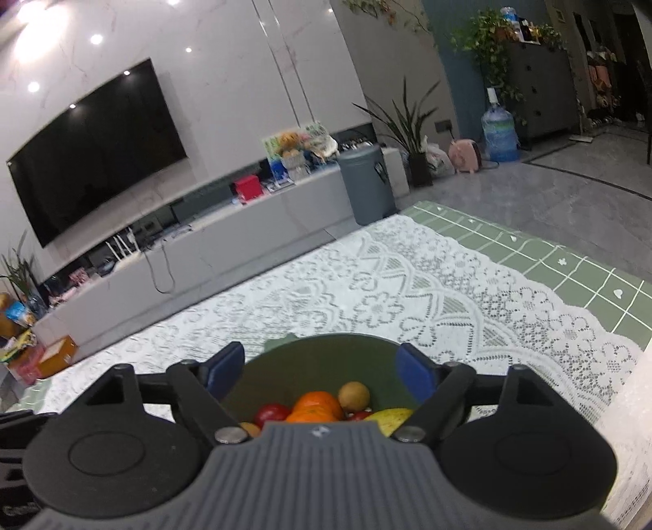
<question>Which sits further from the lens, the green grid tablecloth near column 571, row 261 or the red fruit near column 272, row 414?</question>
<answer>The green grid tablecloth</answer>
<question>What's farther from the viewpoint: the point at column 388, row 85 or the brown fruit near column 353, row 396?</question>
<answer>The point at column 388, row 85</answer>
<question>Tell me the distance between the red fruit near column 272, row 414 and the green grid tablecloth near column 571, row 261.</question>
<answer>16.5 inches</answer>
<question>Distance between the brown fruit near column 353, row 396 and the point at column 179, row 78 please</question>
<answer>76.6 inches</answer>
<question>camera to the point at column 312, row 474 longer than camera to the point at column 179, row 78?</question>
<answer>No</answer>
